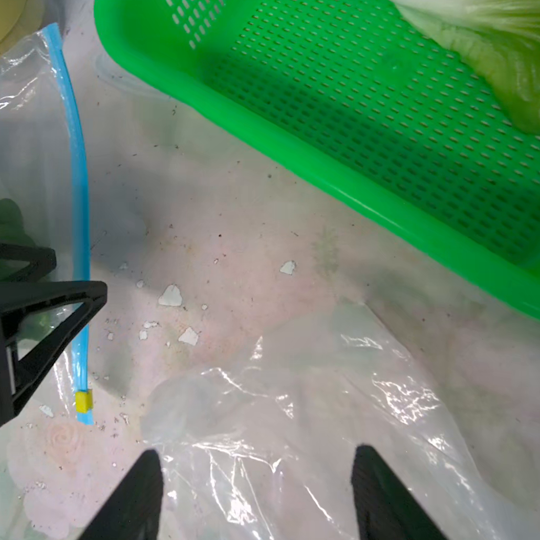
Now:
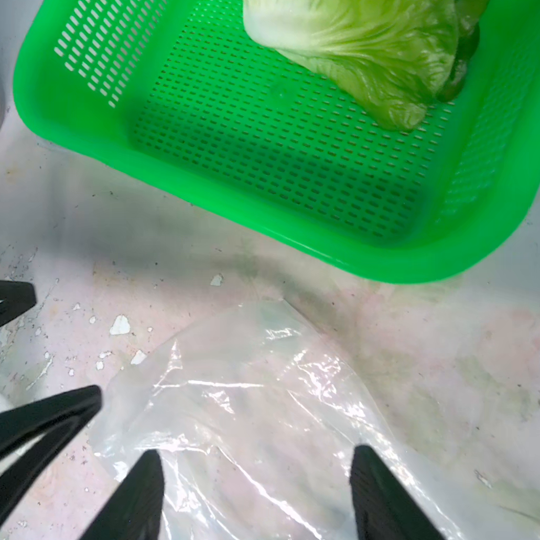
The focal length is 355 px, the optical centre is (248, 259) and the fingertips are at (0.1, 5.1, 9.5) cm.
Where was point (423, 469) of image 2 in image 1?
[508, 526]
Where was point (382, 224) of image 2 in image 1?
[498, 240]
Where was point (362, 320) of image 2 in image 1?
[455, 345]
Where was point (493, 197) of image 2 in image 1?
out of view
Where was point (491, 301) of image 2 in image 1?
out of view
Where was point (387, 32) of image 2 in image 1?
out of view
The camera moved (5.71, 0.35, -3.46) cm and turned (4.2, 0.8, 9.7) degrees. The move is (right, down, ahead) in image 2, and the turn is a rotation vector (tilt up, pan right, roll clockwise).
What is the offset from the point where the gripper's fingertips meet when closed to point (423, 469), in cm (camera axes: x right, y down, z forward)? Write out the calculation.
Match in image 1: (508, 526)
Lens distortion: small
Without the rotation = (508, 526) rotated by (-4.2, -0.8, -9.7) degrees = (560, 515)
Shift in x = 560 - 423 = 137 px
Pixels from centre = 560 - 248 = 312 px
Depth = (focal length * move right - pixels from centre * move ahead) / shift = (355 * 5.71 - 312 * (-3.46)) / 137 = (2027.05 - (-1079.52)) / 137 = 3106.57 / 137 = 22.7 cm
Right of the camera ~ 11.2 cm
Down from the camera ~ 12.5 cm
Offset = (right, down, depth) - fingertips = (11.2, 12.5, 22.7) - (0.1, 5.1, 9.5) = (11.1, 7.4, 13.2) cm
Between the fingers? no
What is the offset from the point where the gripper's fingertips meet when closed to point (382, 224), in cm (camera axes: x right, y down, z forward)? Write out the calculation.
Match in image 1: (498, 240)
Lens distortion: small
Without the rotation = (498, 240) rotated by (-4.2, -0.8, -9.7) degrees = (485, 225)
Shift in x = 485 - 382 = 103 px
Pixels from centre = 485 - 248 = 237 px
Depth = (focal length * move right - pixels from centre * move ahead) / shift = (355 * 5.71 - 237 * (-3.46)) / 103 = (2027.05 - (-820.02)) / 103 = 2847.07 / 103 = 27.6 cm
Right of the camera = (x - centre x) * depth / focal length = (382 - 248) * 27.6 / 355 = 10.4 cm
Down from the camera = (y - centre y) * depth / focal length = (224 - 259) * 27.6 / 355 = -2.7 cm
Offset = (right, down, depth) - fingertips = (10.4, -2.7, 27.6) - (0.1, 5.1, 9.5) = (10.3, -7.8, 18.1) cm
Between the fingers? no
